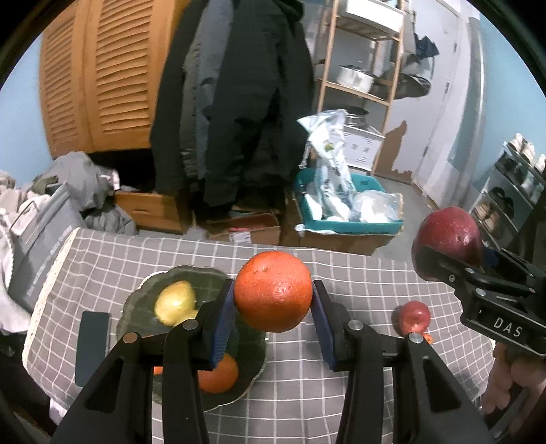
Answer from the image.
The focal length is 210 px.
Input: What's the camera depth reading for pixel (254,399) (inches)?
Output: The depth is 9.2 inches.
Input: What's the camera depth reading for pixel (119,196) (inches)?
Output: Maybe 28.9 inches.
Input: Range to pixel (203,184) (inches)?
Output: 24.6 inches from the camera.
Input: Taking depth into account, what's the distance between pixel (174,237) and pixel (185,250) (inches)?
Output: 21.7 inches
